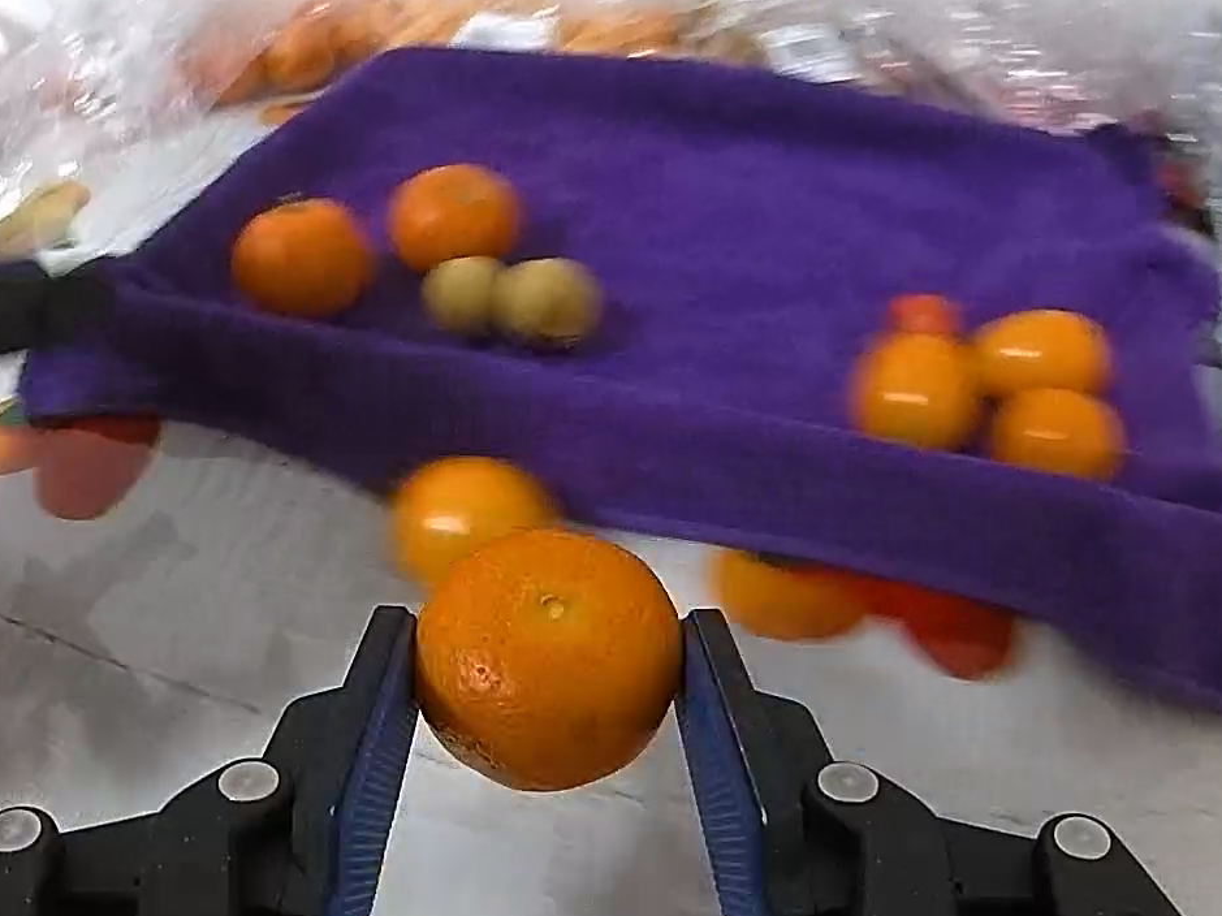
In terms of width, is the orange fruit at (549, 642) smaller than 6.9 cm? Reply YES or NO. YES
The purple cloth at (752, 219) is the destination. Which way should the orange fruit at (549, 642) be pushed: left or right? Right
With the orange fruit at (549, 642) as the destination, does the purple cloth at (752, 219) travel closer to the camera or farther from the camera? Closer
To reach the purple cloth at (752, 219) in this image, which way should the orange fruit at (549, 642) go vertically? Up
